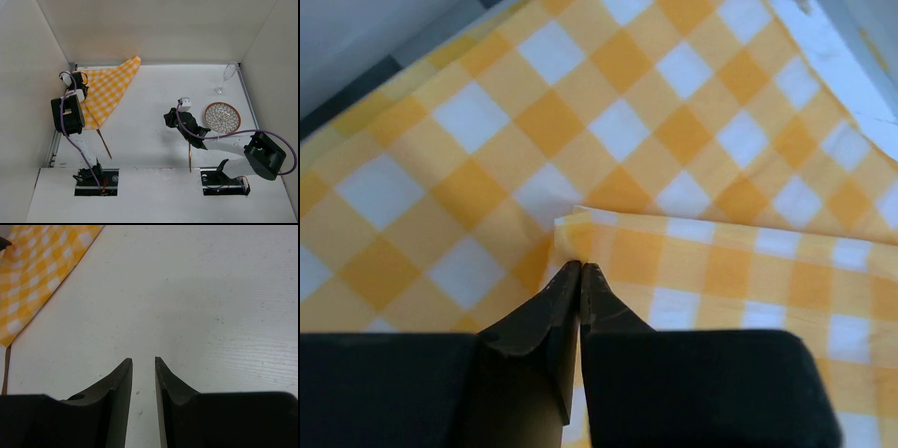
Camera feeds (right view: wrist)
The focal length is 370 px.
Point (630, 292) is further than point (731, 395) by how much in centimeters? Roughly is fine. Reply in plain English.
Close to 15 cm.

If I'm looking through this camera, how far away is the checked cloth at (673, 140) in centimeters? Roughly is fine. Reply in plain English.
Roughly 20 cm.

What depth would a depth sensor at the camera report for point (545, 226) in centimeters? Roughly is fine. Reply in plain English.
Depth: 18 cm.

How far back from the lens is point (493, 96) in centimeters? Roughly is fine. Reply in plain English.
Point (493, 96) sits about 17 cm away.

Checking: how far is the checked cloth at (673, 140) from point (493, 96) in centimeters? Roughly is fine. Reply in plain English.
roughly 10 cm

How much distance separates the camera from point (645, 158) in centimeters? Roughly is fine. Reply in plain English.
Close to 19 cm.

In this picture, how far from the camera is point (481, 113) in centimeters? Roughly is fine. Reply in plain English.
About 17 cm.

